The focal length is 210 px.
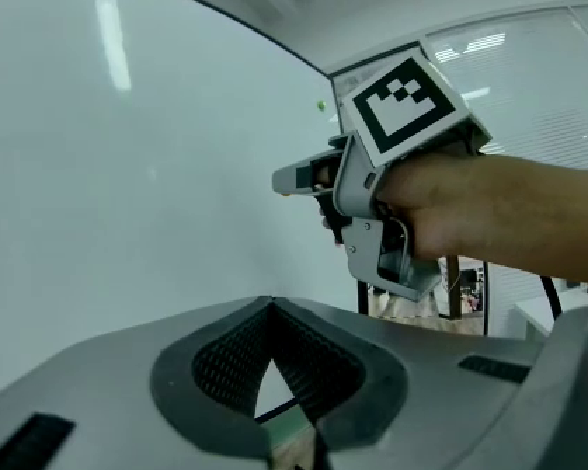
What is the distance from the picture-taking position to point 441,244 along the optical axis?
12.7 centimetres

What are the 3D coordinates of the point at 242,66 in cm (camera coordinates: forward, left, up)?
(35.9, 10.7, 36.3)

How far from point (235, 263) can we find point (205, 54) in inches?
16.04

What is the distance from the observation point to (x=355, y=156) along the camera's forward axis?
0.448 ft

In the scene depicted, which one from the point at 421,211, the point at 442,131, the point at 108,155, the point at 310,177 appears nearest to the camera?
the point at 442,131

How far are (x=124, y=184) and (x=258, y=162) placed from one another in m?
0.237

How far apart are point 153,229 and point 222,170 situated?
146mm

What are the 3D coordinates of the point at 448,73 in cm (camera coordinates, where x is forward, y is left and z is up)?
(91.8, -98.0, 91.7)

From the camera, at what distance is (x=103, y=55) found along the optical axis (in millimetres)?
171

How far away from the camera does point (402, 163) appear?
0.126m

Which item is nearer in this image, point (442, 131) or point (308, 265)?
point (442, 131)

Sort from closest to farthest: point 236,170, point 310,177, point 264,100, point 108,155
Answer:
point 310,177, point 108,155, point 236,170, point 264,100

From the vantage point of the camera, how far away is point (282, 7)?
4.361 ft

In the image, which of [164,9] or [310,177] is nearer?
[310,177]

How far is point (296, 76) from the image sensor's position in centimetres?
48.8

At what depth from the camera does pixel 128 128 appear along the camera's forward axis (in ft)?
0.713

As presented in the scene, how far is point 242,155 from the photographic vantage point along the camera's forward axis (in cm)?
35.4

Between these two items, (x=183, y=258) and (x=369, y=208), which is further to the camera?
(x=183, y=258)

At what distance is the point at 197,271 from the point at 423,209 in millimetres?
283

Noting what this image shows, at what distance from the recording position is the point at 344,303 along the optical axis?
1.773 ft

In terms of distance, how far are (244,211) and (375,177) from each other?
0.263 metres

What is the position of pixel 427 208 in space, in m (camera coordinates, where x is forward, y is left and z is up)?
(0.127, -0.086, 0.015)

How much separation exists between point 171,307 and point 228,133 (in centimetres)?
29.6
